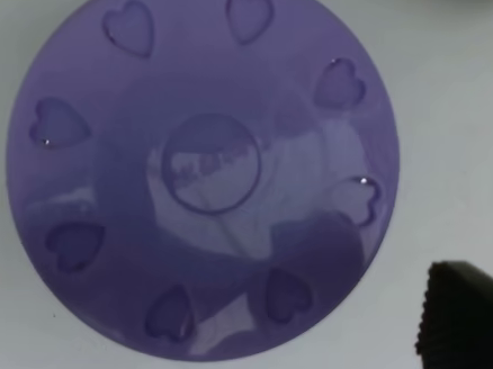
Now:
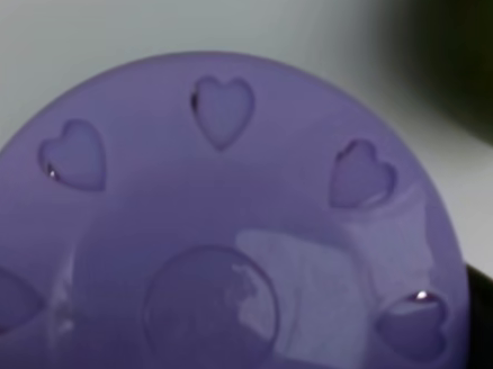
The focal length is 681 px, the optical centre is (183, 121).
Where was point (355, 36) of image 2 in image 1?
out of view
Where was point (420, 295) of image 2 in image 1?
moved
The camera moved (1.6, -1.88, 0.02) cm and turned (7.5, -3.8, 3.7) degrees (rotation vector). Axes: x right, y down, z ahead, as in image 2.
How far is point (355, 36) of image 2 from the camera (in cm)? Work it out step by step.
Same point in image 1: out of view, so can't triangulate
Depth by eye ≈ 18.7 cm
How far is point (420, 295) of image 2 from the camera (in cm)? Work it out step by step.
Same point in image 1: it moved, so can't triangulate
Depth by eye ≈ 9.3 cm
